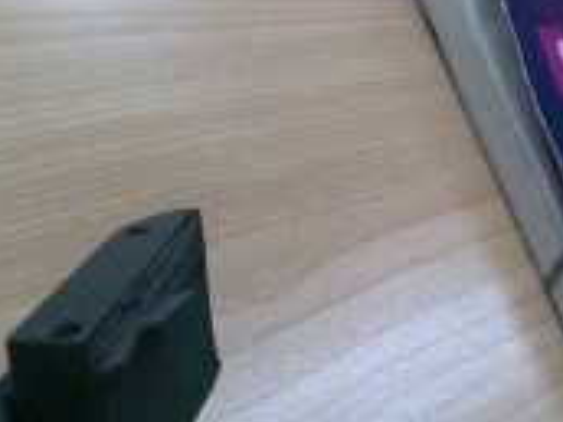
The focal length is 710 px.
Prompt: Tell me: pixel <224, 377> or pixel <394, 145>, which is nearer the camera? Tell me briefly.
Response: It's pixel <224, 377>.

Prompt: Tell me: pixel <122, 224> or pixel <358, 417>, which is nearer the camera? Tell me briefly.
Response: It's pixel <358, 417>.

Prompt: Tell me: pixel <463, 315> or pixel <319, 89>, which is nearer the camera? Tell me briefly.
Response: It's pixel <463, 315>.

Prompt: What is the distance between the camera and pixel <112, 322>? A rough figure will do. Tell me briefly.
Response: About 3 inches from the camera.

